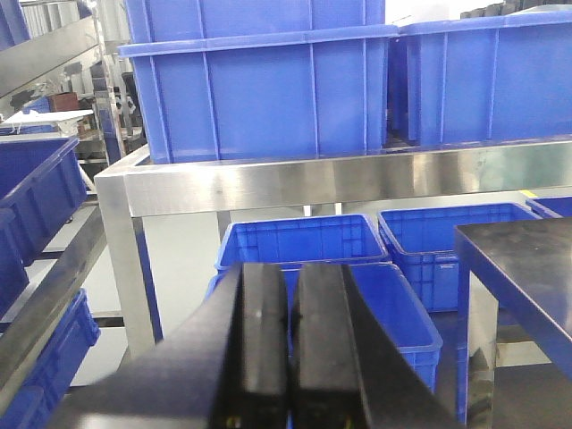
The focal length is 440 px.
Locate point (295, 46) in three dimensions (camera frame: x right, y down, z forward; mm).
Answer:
(23, -185, 557)

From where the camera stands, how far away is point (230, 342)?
0.262 feet

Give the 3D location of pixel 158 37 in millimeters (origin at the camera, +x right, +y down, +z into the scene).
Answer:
(-147, -194, 553)

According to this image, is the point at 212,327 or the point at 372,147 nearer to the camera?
the point at 212,327

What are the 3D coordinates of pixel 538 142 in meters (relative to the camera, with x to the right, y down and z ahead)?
(0.325, -0.063, 0.554)

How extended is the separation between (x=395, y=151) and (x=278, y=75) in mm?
180

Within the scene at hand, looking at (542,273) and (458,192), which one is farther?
(458,192)

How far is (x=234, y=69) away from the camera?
57.0 cm

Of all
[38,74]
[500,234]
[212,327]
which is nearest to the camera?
[212,327]

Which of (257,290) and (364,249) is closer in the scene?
(257,290)

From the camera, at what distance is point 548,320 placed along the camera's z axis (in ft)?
1.240

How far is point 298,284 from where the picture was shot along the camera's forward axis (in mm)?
106

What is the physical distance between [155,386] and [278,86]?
539mm

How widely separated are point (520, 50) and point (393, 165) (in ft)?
0.753

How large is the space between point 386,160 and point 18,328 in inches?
25.92

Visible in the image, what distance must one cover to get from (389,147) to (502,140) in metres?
0.145

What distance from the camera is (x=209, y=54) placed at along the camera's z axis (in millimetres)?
562

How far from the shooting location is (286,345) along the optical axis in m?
0.090

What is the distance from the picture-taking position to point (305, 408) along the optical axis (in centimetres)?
7.4

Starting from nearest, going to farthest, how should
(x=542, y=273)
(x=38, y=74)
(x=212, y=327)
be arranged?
1. (x=212, y=327)
2. (x=542, y=273)
3. (x=38, y=74)

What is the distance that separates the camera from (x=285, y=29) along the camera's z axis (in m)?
0.550

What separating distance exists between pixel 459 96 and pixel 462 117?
0.093 ft

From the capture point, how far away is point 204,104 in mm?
587
